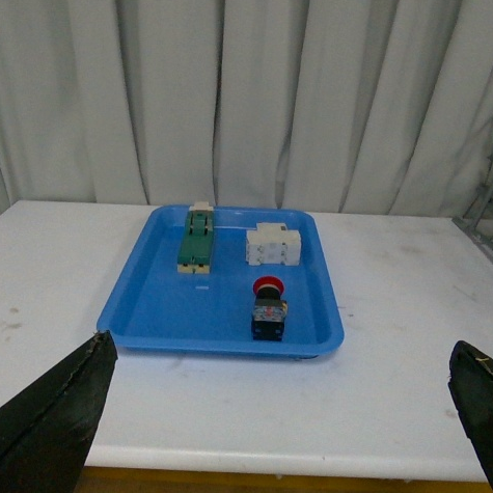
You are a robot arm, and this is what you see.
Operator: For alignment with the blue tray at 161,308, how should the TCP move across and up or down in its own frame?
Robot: 10.3 cm to the left; 24.8 cm down
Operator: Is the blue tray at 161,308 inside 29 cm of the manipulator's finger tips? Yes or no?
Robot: no
